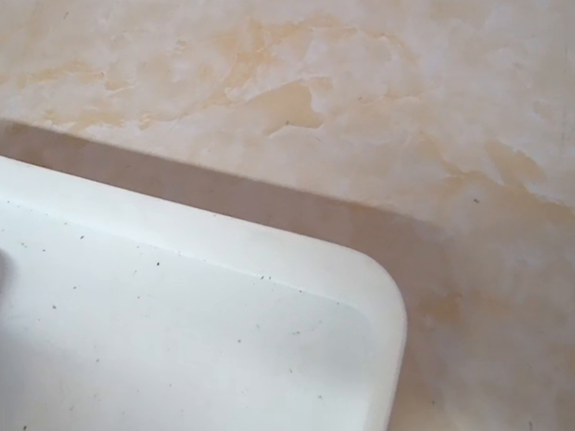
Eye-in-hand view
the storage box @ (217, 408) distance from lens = 0.231 metres
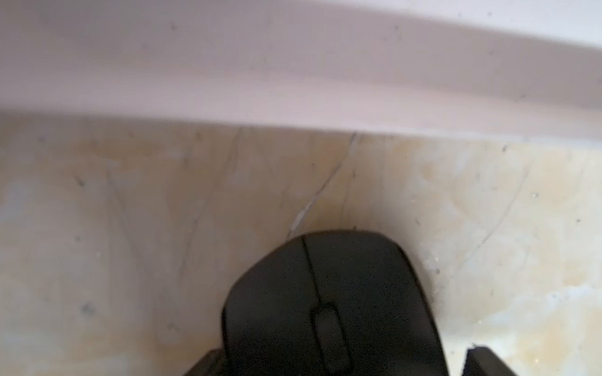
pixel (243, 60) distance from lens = 0.078 metres
